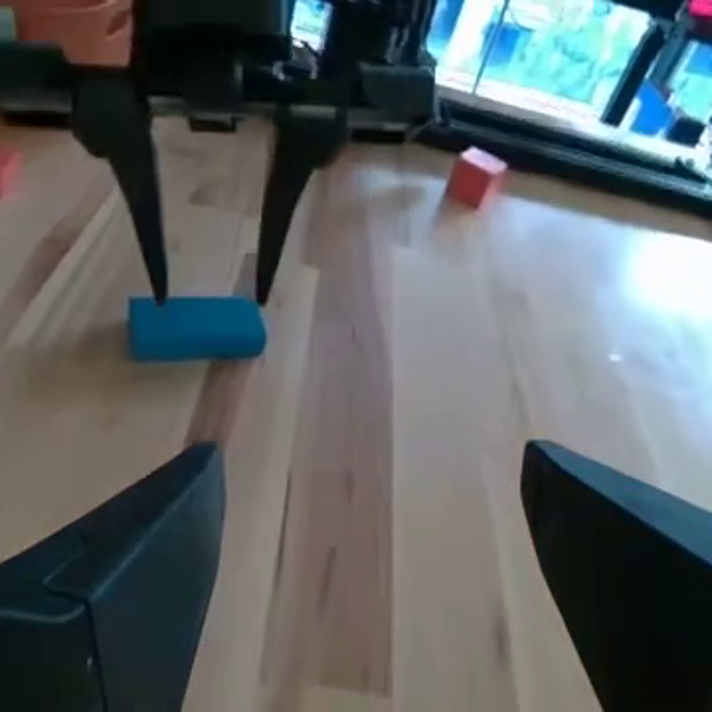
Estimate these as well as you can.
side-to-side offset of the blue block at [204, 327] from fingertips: Left 6.4 centimetres
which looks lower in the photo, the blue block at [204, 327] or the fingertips The fingertips
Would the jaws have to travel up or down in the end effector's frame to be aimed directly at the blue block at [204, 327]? Down
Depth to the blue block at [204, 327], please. 29.4 centimetres
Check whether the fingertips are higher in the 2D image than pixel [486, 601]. Yes
